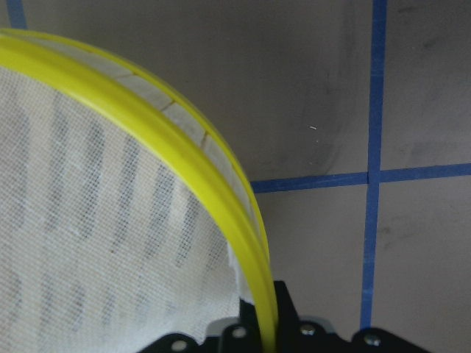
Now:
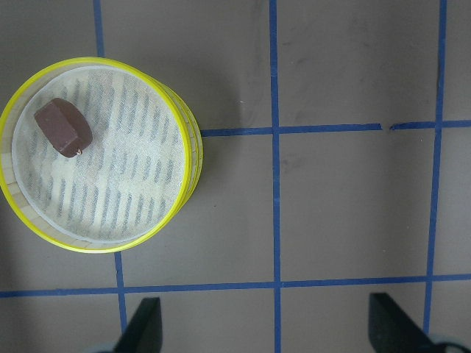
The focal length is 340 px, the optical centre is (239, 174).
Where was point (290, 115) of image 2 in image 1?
[401, 148]
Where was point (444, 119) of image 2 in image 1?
out of view
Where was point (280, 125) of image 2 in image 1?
[383, 168]
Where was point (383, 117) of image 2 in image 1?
out of view
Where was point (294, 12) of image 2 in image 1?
out of view
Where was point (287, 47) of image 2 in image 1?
[406, 18]
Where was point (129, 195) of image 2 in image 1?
out of view
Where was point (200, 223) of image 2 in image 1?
hidden
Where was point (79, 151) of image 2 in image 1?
out of view
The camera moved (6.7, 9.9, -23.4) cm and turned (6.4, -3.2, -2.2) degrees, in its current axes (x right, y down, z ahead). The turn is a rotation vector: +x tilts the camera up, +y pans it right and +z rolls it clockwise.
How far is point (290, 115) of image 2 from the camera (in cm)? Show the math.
Match in image 1: (401, 148)
Lens distortion: small
Without the rotation = (401, 148) rotated by (-6.4, 3.2, 2.2) degrees = (425, 193)
Disparity in x = 425 - 290 = 135 px
Pixels from centre = 425 - 239 = 186 px
Depth = (focal length · move right - pixels from centre · move ahead) / disparity = (340 · 6.7 - 186 · (-23.4)) / 135 = (2278 - (-4352.4)) / 135 = 6630.4 / 135 = 49.1 cm
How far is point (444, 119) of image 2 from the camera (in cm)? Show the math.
Match in image 1: out of view, so can't triangulate
Estimated depth ≈ 49.0 cm
